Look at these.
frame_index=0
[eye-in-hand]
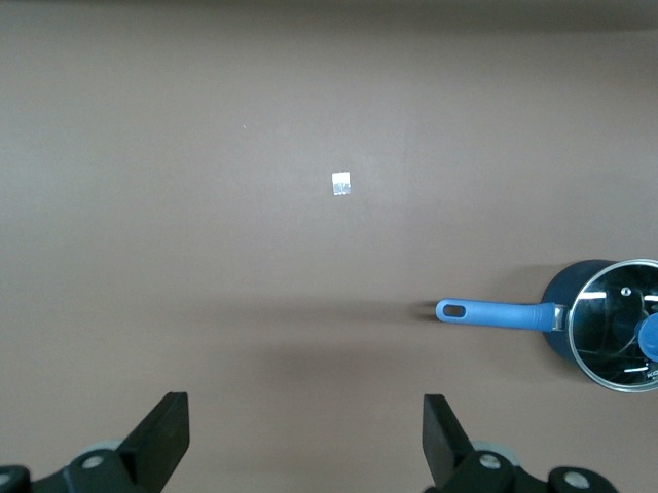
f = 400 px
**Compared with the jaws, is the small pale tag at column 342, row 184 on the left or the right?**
Right

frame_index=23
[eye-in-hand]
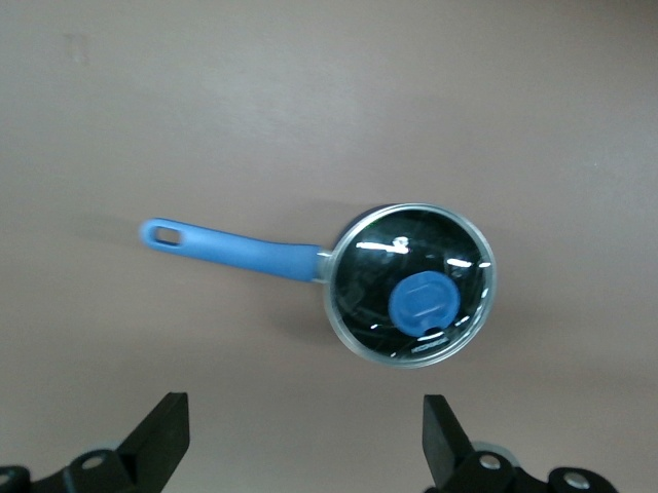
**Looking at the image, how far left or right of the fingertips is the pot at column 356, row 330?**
Right 3.4 cm

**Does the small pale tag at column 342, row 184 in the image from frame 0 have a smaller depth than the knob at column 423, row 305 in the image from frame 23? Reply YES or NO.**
NO

